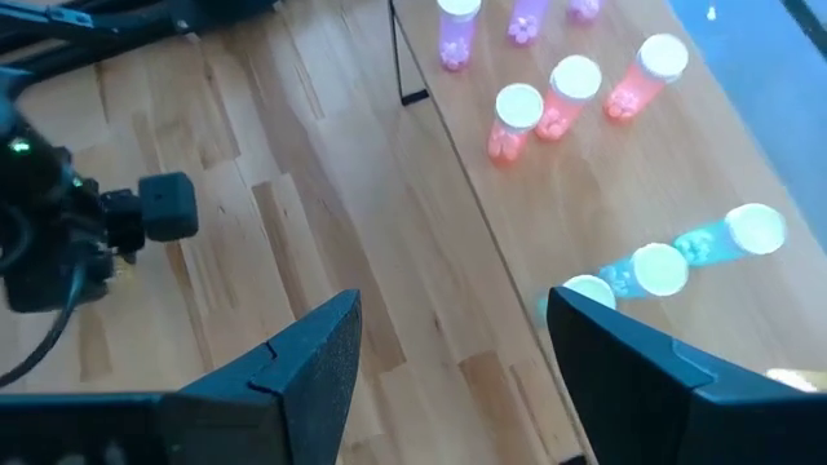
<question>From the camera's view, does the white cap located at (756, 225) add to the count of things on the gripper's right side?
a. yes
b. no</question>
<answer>a</answer>
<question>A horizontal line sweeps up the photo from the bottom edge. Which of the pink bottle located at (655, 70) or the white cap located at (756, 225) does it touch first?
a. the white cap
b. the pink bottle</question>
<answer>a</answer>
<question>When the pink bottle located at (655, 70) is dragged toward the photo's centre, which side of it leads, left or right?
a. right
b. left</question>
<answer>b</answer>
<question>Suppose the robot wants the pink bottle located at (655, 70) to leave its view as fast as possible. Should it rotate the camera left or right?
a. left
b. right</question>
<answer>a</answer>
